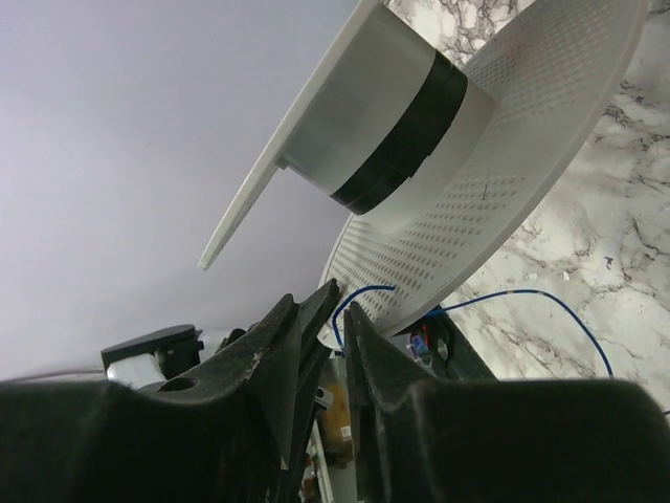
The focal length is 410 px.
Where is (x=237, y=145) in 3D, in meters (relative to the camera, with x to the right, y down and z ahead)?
(-0.182, -0.197, 0.739)

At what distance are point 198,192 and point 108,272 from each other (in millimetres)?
244

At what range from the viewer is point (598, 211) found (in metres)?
0.289

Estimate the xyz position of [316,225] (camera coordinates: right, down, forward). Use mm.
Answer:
(-45, -60, 863)

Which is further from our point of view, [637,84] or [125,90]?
[125,90]

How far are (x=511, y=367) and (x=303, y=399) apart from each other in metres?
0.312

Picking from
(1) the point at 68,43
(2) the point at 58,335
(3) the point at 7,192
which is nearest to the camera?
(1) the point at 68,43

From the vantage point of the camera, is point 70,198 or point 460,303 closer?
point 460,303

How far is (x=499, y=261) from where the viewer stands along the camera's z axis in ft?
1.383

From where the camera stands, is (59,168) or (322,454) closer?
(59,168)

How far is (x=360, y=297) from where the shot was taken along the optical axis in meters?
0.188

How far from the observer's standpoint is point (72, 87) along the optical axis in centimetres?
63.0

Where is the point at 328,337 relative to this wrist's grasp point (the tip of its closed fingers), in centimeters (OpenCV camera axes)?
(0.1, 2.1, 4.9)

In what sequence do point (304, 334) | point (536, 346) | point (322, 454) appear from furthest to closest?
point (322, 454) → point (536, 346) → point (304, 334)

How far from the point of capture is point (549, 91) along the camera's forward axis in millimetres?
134

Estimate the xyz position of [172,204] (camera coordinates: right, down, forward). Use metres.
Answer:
(-0.309, -0.092, 0.762)

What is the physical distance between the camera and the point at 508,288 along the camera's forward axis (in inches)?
16.34

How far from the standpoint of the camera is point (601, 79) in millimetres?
111

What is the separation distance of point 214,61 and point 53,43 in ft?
0.744

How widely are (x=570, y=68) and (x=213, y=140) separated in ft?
2.229

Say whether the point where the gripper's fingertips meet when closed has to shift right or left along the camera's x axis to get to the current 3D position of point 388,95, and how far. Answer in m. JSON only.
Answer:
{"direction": "right", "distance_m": 0.026}

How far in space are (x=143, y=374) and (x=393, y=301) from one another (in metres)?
0.428

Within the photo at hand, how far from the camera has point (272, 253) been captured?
2.847ft

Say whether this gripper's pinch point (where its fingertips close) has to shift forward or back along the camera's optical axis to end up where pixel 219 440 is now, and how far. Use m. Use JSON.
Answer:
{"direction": "back", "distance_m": 0.085}

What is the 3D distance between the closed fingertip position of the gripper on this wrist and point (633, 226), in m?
0.232

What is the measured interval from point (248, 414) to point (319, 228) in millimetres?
793

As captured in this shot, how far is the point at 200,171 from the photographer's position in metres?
0.745
